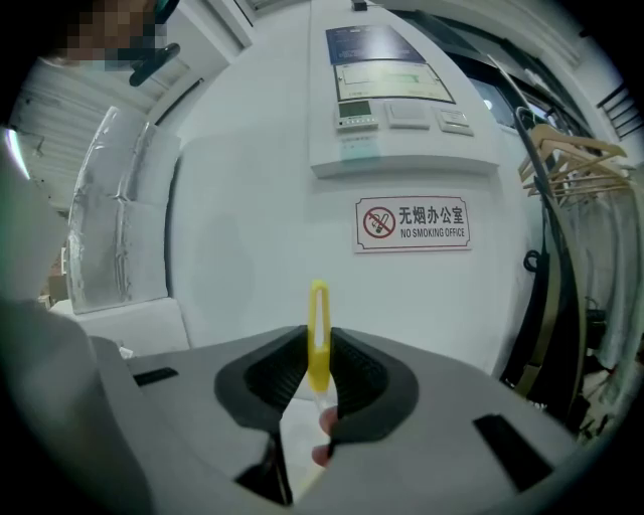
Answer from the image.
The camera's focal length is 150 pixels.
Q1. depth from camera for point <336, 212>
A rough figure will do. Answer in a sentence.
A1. It's about 32 cm away.

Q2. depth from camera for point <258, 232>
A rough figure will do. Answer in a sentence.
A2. It's about 36 cm away.

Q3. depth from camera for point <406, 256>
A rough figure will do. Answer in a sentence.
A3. It's about 28 cm away.

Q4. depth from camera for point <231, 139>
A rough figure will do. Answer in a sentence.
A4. It's about 39 cm away.

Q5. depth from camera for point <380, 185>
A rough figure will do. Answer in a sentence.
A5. It's about 30 cm away.

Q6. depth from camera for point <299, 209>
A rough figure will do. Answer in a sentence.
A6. It's about 33 cm away.

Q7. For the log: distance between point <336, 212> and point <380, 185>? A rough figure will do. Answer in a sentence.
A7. I'd say 11 cm.

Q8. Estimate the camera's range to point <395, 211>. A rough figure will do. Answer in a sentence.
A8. It's about 29 cm away.

